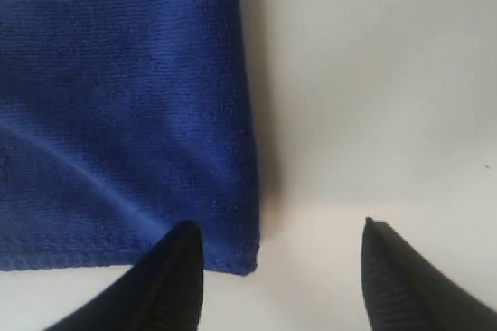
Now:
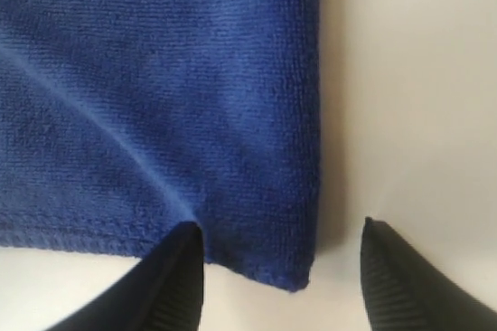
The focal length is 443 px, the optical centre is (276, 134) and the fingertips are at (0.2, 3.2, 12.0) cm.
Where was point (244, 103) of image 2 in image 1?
[188, 124]
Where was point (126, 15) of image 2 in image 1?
[69, 54]
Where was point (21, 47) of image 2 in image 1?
out of view
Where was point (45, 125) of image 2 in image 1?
[0, 158]
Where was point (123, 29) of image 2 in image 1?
[67, 66]
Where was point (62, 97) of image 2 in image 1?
[16, 132]
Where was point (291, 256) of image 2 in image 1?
[241, 247]
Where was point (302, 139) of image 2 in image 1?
[240, 151]
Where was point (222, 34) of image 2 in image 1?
[162, 67]
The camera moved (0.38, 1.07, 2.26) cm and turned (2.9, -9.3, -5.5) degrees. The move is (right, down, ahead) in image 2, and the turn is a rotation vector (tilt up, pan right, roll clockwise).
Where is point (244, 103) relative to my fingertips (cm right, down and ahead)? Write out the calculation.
Same point in image 1: (188, 124)
Lens distortion: small
Without the rotation = (188, 124) rotated by (-2.9, 9.3, 5.5) degrees = (261, 142)
Parallax in y = 142 - 103 = 39 px
Pixels from centre = 142 - 134 = 8 px
Depth = (focal length * move down - pixels from centre * move ahead) / parallax = (443 * 1.07 - 8 * 2.26) / 39 = (474.01 - 18.08) / 39 = 455.93 / 39 = 11.7 cm
Right of the camera = (x - centre x) * depth / focal length = (244 - 276) * 11.7 / 443 = -0.8 cm
Down from the camera = (y - centre y) * depth / focal length = (103 - 134) * 11.7 / 443 = -0.8 cm
Offset = (right, down, depth) - fingertips = (-0.8, -0.8, 11.7) - (0.2, 3.2, 12.0) = (-1.0, -4.0, -0.3) cm
If I closed now, would that point be between the fingertips? no
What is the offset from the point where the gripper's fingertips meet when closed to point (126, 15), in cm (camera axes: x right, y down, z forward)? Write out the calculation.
Same point in image 1: (69, 54)
Lens distortion: small
Without the rotation = (69, 54) rotated by (-2.9, 9.3, 5.5) degrees = (159, 66)
Parallax in y = 66 - 15 = 51 px
Pixels from centre = 66 - 134 = -68 px
Depth = (focal length * move down - pixels from centre * move ahead) / parallax = (443 * 1.07 - (-68) * 2.26) / 51 = (474.01 - (-153.68)) / 51 = 627.69 / 51 = 12.3 cm
Right of the camera = (x - centre x) * depth / focal length = (126 - 276) * 12.3 / 443 = -4.2 cm
Down from the camera = (y - centre y) * depth / focal length = (15 - 134) * 12.3 / 443 = -3.3 cm
Offset = (right, down, depth) - fingertips = (-4.2, -3.3, 12.3) - (0.2, 3.2, 12.0) = (-4.4, -6.5, 0.3) cm
If I closed now, would that point be between the fingertips? no
